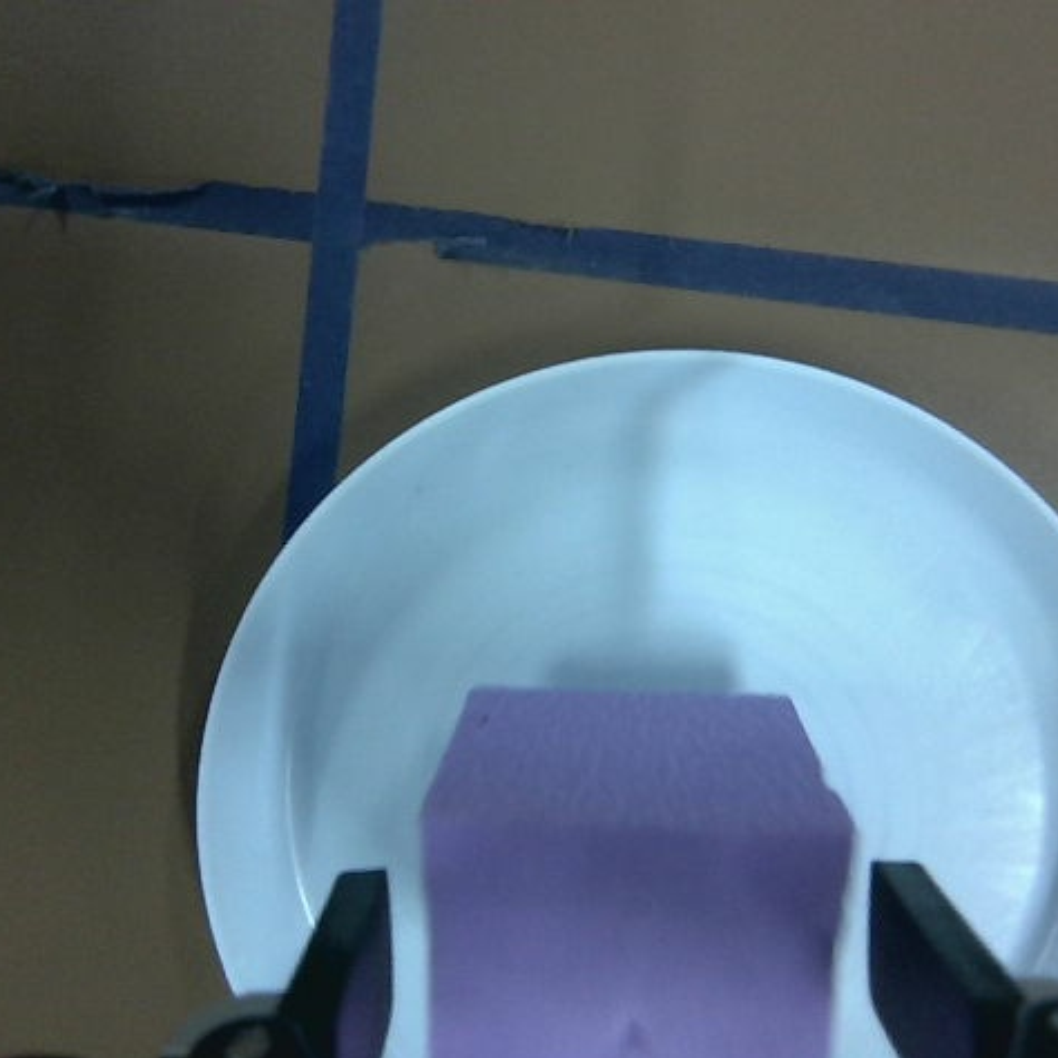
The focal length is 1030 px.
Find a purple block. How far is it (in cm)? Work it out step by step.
Position in the image: (632, 858)
Edges: (422, 880), (849, 880)
Size in the image = 849 - 422 = 427 px
Physical size: about 6.8 cm
Depth = focal length * physical size / size in the image = 1030 * 6.8 / 427 = 16.4 cm
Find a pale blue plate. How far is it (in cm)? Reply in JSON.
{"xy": [724, 556], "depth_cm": 21.5}
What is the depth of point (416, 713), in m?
0.221
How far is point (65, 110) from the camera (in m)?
0.218
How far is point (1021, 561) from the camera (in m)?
0.208
